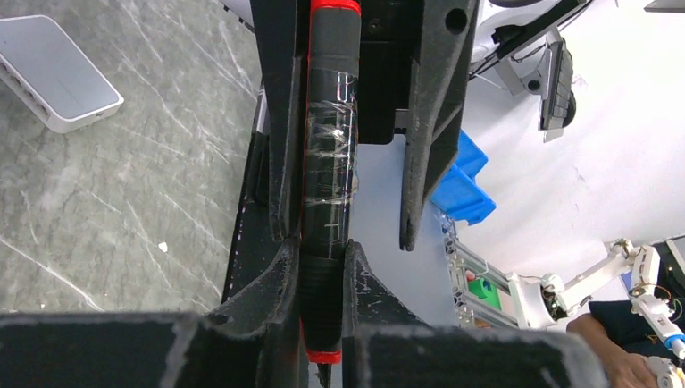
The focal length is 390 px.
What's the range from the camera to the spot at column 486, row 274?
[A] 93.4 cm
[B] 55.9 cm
A
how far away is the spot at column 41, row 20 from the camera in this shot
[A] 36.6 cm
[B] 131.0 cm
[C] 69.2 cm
A
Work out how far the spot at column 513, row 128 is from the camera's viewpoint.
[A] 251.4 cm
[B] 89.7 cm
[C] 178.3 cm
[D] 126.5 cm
D
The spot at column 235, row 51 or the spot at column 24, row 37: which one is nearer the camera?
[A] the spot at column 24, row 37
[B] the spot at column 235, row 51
A
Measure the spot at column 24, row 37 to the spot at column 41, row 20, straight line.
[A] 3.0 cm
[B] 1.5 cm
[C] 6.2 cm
A
